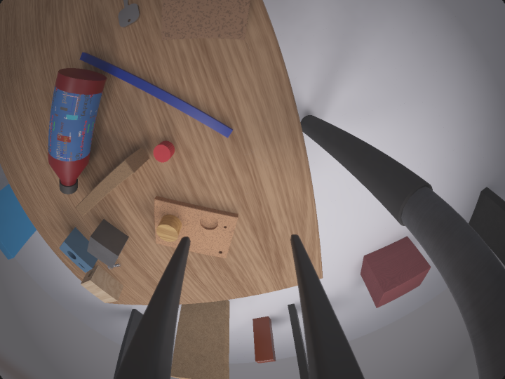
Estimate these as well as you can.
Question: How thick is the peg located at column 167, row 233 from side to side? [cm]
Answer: roughly 3.1cm

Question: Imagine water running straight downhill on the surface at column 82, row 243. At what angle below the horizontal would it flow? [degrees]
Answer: roughly 90 deg

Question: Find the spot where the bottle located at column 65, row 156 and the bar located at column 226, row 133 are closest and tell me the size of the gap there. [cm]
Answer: roughly 0.5cm

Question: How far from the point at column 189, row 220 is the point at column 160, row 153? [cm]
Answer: roughly 9.8cm

